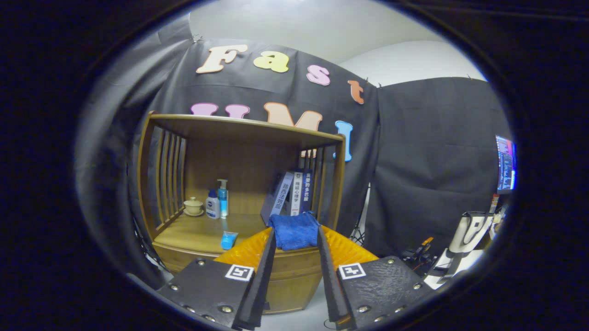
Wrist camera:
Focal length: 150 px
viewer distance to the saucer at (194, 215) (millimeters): 475
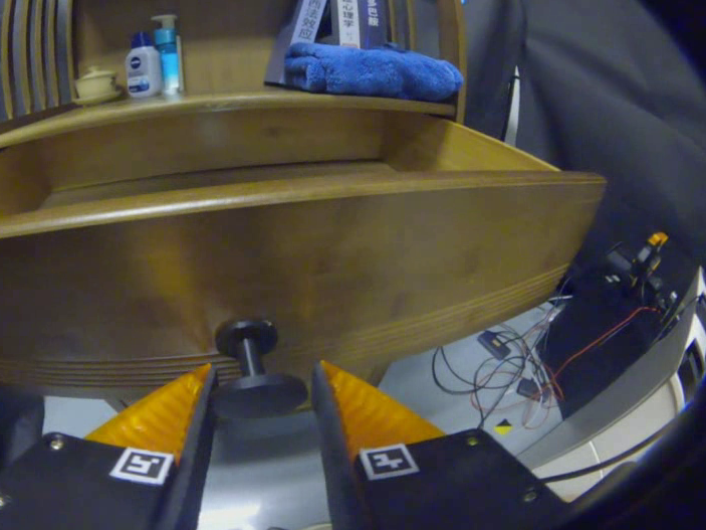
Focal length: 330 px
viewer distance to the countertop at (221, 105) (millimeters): 231
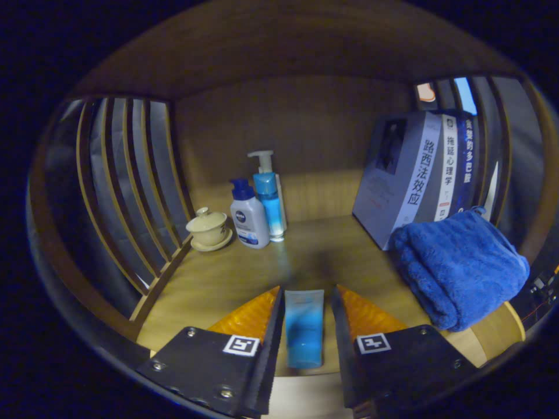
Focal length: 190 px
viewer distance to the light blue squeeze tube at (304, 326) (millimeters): 148
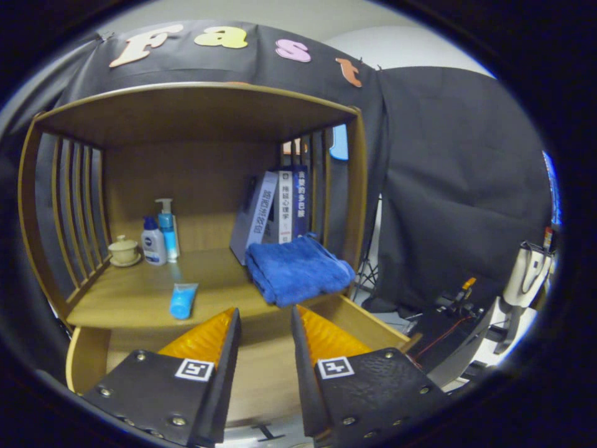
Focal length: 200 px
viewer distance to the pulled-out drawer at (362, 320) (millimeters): 311
